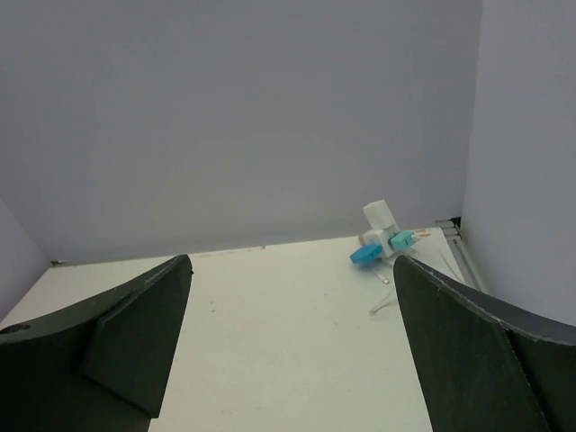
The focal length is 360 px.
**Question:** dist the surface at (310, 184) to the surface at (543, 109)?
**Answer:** My estimate is 19.0 in.

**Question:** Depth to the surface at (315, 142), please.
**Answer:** Estimated at 31.2 in.

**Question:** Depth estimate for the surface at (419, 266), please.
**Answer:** I'd estimate 4.9 in.

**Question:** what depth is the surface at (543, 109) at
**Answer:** The surface at (543, 109) sits about 19.3 in away.

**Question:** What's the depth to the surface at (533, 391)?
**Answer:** I'd say 2.5 in.

